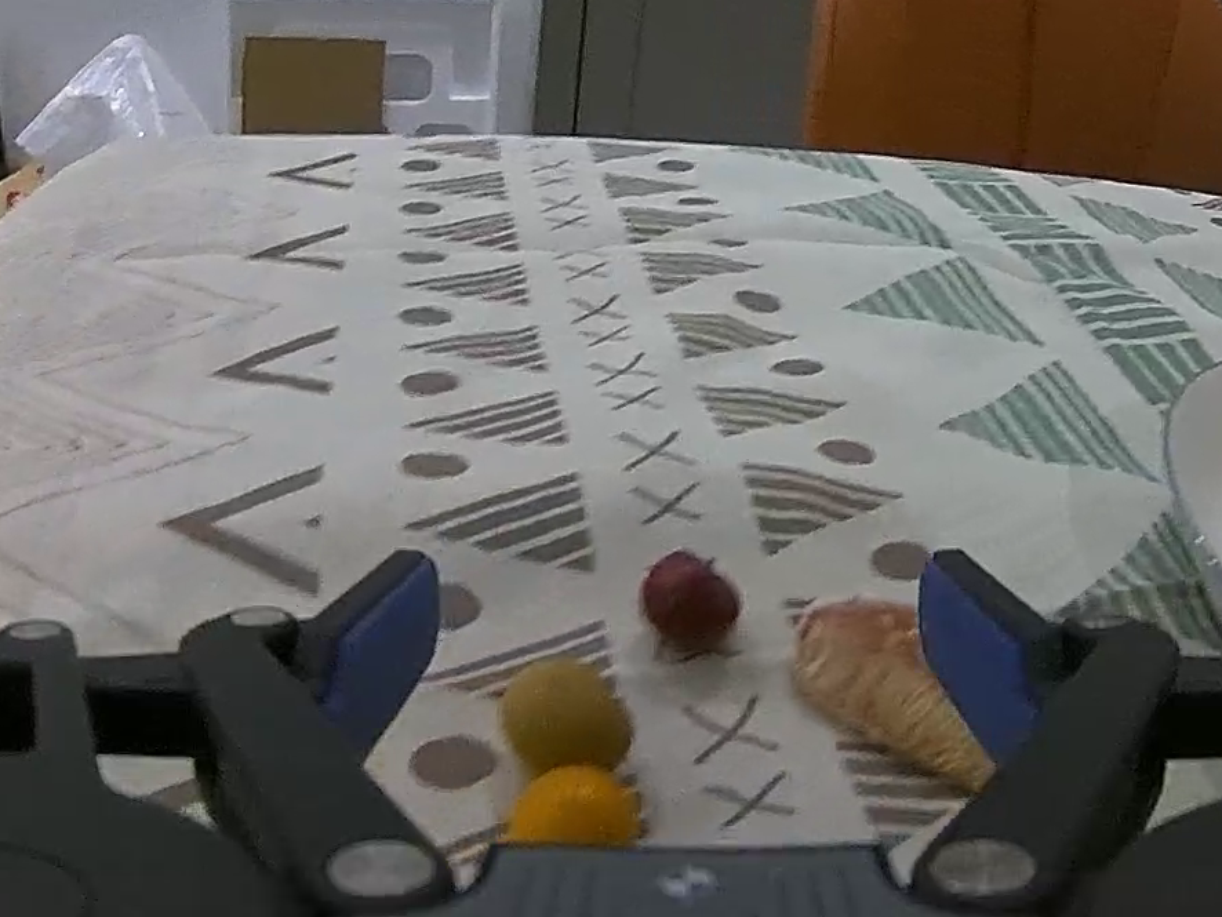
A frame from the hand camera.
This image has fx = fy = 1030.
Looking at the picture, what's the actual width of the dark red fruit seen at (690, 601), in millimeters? around 24 mm
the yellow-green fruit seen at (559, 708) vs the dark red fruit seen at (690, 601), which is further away the dark red fruit
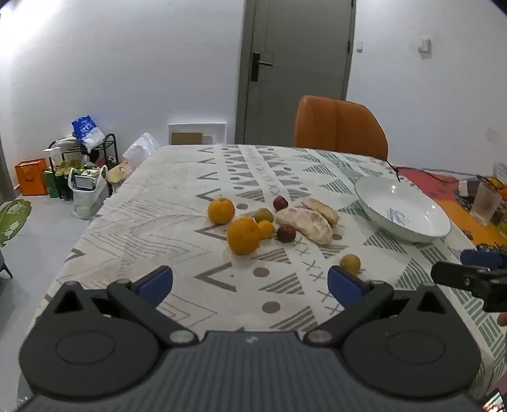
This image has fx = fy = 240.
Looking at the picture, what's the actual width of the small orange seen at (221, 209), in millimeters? around 37 mm
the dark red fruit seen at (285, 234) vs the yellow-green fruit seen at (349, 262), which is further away the dark red fruit
